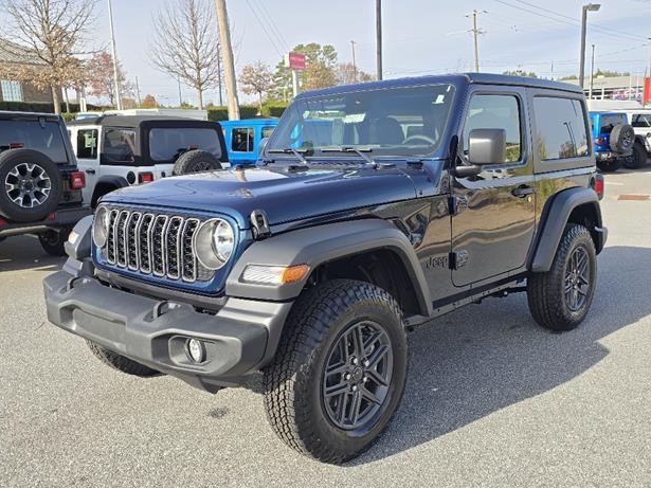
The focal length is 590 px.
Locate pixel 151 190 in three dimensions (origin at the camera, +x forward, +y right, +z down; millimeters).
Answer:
(3225, -939, -292)

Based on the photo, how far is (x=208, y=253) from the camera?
106 inches

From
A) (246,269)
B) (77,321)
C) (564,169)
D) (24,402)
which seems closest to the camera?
(246,269)

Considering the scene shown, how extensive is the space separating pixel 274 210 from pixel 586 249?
313cm

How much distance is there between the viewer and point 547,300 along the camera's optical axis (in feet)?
14.5

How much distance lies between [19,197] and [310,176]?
15.1 feet

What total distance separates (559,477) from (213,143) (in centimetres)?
734

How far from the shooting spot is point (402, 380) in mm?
3111

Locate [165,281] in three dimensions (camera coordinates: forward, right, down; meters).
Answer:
(2.86, -0.77, 0.18)

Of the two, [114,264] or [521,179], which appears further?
[521,179]

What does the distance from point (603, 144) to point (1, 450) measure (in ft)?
63.9

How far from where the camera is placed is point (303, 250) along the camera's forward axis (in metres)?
2.57

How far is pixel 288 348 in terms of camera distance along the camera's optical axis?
265 cm

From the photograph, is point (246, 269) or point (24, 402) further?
point (24, 402)

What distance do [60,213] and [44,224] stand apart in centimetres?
25

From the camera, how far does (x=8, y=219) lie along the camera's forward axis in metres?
6.58

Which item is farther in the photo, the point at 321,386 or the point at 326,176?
the point at 326,176

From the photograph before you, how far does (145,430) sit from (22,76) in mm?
25711

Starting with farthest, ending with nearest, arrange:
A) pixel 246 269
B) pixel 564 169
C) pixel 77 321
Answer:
pixel 564 169 → pixel 77 321 → pixel 246 269

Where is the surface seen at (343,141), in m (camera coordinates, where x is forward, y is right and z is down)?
(3.86, 0.12, -0.67)

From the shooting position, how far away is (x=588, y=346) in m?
4.36

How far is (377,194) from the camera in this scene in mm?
3091

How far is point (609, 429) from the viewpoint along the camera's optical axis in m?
3.15
